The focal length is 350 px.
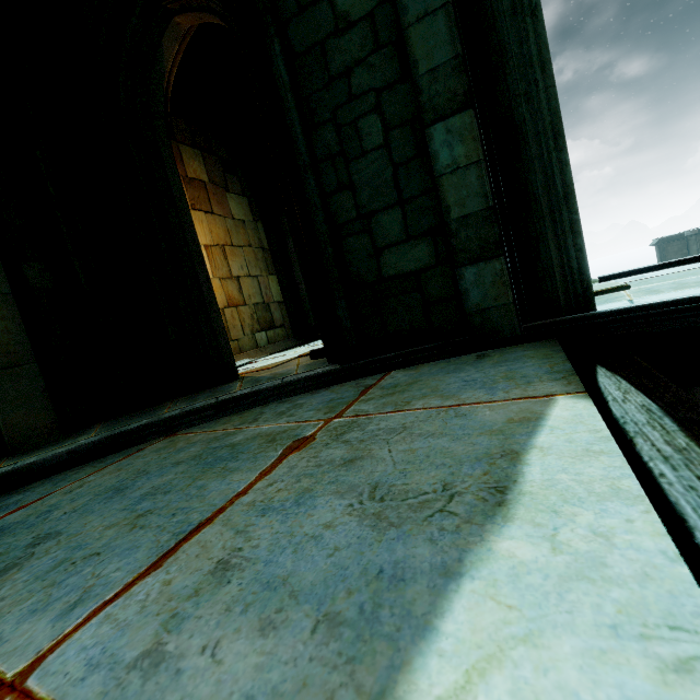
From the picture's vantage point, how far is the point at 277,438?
2135 millimetres

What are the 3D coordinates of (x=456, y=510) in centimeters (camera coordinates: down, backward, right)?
(46, -101, 31)

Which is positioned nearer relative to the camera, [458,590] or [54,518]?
[458,590]

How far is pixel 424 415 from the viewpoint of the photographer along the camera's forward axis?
1865mm

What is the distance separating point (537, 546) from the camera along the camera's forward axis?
810mm

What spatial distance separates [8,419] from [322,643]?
4.67 metres

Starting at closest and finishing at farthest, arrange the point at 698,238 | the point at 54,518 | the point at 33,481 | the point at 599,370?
the point at 54,518, the point at 599,370, the point at 33,481, the point at 698,238

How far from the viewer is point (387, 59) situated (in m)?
3.01

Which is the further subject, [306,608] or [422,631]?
[306,608]

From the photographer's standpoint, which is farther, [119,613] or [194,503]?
[194,503]

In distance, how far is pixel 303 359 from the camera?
5797 mm

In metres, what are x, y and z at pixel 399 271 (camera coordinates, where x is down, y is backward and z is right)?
(-0.75, -3.34, 0.48)

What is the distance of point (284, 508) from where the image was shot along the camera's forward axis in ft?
4.20

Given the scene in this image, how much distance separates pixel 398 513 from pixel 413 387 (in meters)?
1.45

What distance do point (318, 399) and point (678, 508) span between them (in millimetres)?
2204

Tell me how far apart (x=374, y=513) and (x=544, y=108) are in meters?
3.36

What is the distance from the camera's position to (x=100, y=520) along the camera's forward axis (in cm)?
160

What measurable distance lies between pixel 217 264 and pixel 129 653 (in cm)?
809

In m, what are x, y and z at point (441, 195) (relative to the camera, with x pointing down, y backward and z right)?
(-1.32, -3.00, 0.78)

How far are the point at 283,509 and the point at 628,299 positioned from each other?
12.5ft

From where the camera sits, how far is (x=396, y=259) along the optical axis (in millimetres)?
3326

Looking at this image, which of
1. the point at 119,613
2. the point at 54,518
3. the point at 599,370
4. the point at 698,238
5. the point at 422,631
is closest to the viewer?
the point at 422,631

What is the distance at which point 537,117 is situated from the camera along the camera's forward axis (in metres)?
2.84
